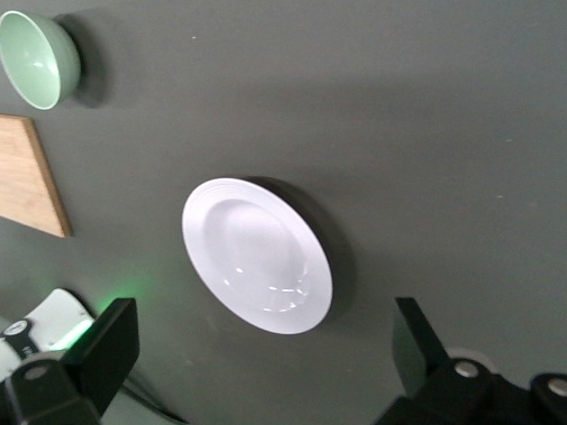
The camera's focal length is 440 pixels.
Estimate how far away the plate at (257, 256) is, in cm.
52.7
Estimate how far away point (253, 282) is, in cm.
57.9
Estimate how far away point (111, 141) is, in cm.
65.1
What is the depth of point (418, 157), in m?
0.407
